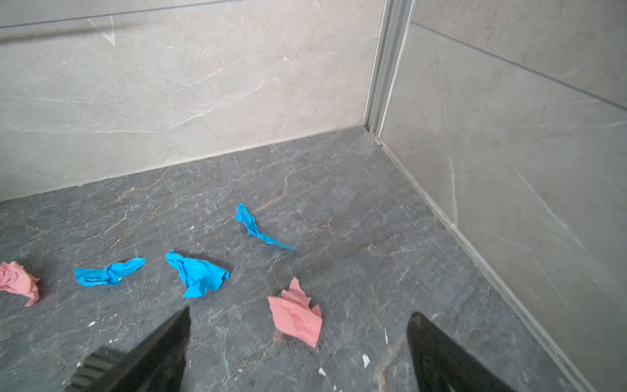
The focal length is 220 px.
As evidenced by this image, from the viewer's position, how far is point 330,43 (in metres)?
0.398

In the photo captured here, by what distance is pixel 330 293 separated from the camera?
0.898 feet

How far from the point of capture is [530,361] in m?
0.222

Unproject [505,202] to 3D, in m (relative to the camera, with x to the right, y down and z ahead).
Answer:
(0.276, 0.007, 0.293)

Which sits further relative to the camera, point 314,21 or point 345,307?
point 314,21

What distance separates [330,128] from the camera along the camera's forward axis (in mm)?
510

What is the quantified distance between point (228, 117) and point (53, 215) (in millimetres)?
337

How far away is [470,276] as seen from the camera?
278 millimetres

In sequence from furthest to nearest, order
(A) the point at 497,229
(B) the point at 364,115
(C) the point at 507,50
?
(B) the point at 364,115 > (A) the point at 497,229 > (C) the point at 507,50

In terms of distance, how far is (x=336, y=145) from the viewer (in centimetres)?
45.8

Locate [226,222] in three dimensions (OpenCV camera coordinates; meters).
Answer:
(-0.117, 0.039, 0.350)

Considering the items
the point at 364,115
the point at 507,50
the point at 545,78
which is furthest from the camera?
the point at 364,115

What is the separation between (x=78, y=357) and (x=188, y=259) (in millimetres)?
141

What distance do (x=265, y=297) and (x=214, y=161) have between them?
0.281 m

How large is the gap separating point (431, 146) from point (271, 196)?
0.978 feet

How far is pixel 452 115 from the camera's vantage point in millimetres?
343

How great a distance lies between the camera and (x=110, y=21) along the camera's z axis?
30.5 cm

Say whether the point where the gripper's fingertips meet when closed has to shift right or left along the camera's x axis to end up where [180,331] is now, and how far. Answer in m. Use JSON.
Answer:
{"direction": "left", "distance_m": 0.045}

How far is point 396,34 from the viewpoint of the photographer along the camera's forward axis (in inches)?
15.55

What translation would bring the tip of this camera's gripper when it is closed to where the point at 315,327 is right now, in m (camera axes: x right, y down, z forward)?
(0.018, 0.079, 0.138)

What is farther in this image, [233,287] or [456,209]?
[456,209]

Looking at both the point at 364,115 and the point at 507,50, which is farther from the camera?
the point at 364,115

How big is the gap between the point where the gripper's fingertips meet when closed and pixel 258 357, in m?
0.186

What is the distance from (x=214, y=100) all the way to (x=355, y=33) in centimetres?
28.1

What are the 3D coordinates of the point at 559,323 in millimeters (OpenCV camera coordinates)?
(309, 139, 260)

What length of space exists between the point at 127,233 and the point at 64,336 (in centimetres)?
13.4

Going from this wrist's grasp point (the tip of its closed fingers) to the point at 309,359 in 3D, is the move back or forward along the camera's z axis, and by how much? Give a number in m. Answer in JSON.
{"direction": "forward", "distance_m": 0.139}
